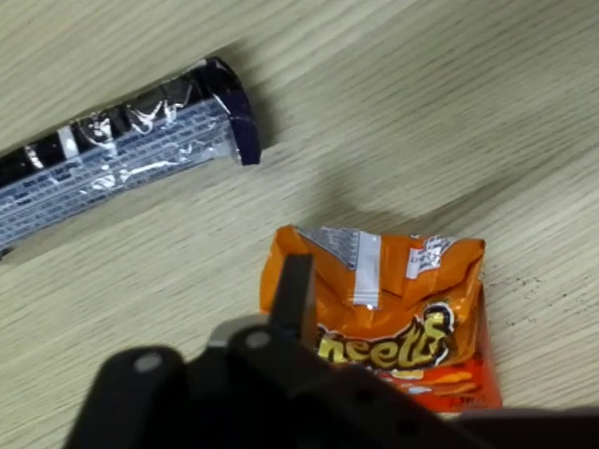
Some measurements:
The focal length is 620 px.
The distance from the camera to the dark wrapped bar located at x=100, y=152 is 0.267 m.
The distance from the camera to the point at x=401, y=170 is 0.264 m.
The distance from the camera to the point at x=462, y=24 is 0.241 m.
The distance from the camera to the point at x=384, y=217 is 0.272 m.
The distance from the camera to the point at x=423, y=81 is 0.251 m.
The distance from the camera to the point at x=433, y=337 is 0.233 m.
